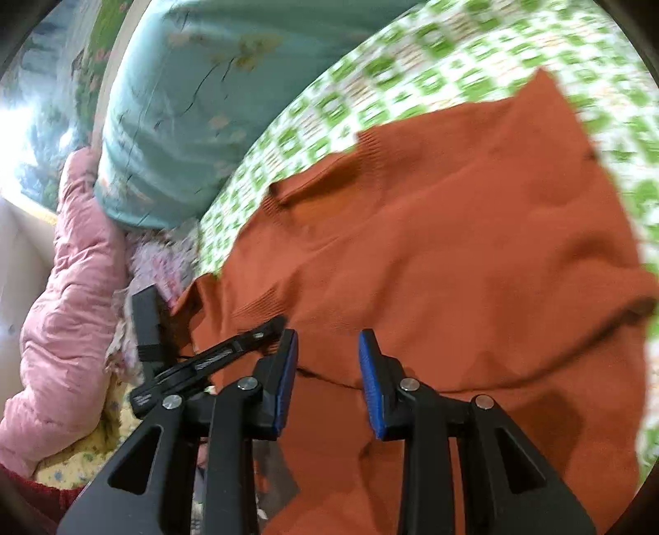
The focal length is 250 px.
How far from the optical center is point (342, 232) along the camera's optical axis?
0.875ft

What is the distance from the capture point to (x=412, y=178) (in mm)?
212

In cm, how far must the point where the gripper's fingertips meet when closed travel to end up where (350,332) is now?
9.1

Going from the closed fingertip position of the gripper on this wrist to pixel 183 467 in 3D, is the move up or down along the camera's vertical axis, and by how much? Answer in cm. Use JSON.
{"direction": "down", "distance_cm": 2.1}

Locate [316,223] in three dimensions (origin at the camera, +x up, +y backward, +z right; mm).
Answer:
(57, -293, -11)

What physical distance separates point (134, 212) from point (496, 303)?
71.9 cm

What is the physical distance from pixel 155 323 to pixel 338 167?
23.7cm

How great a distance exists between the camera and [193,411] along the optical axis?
6.8 cm

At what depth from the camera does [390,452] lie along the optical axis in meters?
0.156

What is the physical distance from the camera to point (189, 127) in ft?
1.083

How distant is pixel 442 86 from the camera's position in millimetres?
195

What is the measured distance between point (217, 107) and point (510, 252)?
41.5 centimetres

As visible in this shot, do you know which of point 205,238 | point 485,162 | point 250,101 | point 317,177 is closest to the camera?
point 485,162

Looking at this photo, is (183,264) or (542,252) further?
(183,264)

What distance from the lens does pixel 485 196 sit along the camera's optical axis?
0.154 m

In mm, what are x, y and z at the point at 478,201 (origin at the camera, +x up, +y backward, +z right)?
(52, -158, 113)

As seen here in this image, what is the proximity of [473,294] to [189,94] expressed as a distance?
17.17 inches

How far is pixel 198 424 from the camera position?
2.54 inches

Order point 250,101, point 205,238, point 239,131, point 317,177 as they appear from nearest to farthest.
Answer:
point 317,177 < point 250,101 < point 239,131 < point 205,238

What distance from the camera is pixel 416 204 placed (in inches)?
8.05

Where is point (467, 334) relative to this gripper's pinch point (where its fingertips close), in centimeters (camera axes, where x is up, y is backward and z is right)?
(-0.4, -1.4, 9.1)

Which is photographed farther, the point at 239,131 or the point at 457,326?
the point at 239,131

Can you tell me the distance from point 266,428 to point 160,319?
182 millimetres

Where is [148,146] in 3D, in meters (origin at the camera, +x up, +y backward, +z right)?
(0.231, -0.341, -0.327)

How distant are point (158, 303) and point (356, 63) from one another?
345mm

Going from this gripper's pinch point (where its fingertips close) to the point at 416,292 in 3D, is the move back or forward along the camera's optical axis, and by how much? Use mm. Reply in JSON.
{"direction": "forward", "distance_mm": 53}

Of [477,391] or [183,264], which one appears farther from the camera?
[183,264]
